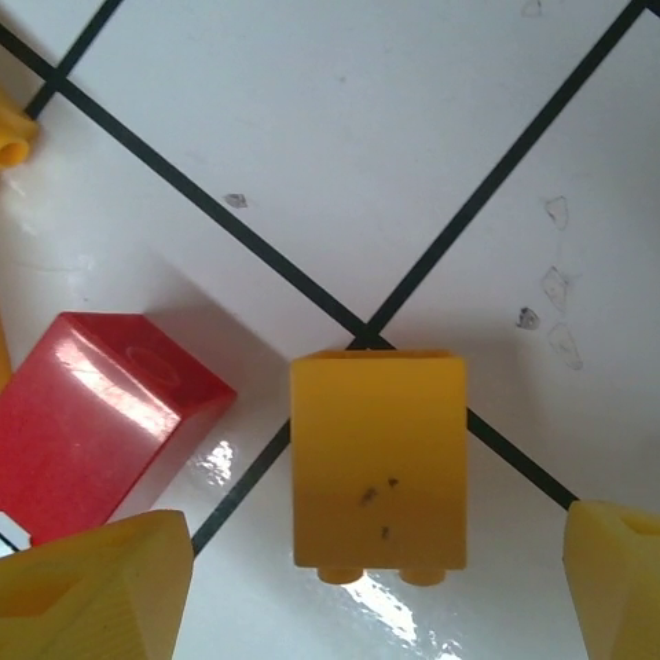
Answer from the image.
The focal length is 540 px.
On a centred gripper, which side is a bumper pad against the red brick at pixel (x=88, y=413) least needed, right or left?
Right
If the image's left-right axis were reversed, which side of the orange lego at pixel (x=377, y=461) would the red brick at pixel (x=88, y=413) be on: right or left?
Right
